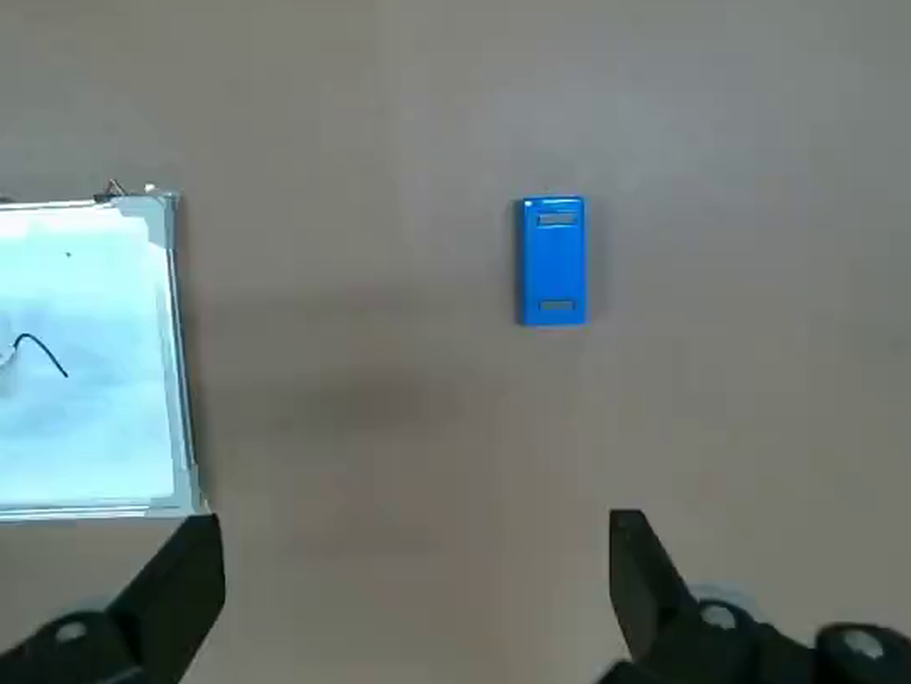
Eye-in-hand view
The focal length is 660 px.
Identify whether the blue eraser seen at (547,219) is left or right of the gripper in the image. Right.
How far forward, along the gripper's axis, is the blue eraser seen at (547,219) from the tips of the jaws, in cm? Roughly 40.0 centimeters.
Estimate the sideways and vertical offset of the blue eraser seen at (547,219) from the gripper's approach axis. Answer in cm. 8.2 centimeters right and 6.4 centimeters up.
